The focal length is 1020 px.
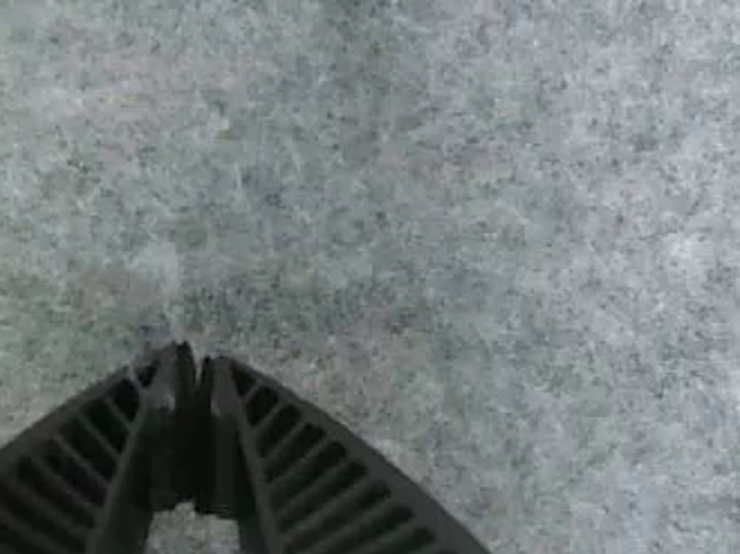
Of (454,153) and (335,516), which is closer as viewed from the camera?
(335,516)

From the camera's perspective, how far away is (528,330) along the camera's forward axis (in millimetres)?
163

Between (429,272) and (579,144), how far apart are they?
0.035 m

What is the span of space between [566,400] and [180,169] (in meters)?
0.069

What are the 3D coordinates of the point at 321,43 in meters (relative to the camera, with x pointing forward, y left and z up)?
(0.160, 0.007, 0.037)

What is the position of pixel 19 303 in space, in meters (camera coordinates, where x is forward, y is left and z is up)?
(0.139, 0.049, -0.004)

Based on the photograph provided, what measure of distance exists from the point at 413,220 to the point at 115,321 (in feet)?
0.160

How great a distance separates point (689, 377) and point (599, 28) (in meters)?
0.059

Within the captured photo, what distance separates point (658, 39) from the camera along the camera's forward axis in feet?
0.588

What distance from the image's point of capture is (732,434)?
17.1 centimetres

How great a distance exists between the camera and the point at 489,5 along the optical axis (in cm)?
17.0

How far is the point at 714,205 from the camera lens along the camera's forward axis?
0.582 ft

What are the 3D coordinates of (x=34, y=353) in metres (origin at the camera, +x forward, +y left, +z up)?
(0.139, 0.047, -0.011)

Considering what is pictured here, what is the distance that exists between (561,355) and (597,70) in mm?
48

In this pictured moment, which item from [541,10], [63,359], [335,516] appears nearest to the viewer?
[335,516]

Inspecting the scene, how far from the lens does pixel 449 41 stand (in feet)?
0.548

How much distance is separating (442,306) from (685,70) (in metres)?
0.061

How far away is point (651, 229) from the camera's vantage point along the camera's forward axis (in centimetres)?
17.3

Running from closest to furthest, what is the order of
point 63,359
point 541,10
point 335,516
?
point 335,516 → point 63,359 → point 541,10

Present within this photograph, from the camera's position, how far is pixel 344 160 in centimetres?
15.8

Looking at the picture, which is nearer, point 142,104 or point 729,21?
point 142,104

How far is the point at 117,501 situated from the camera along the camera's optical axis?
100 millimetres

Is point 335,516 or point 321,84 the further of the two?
point 321,84
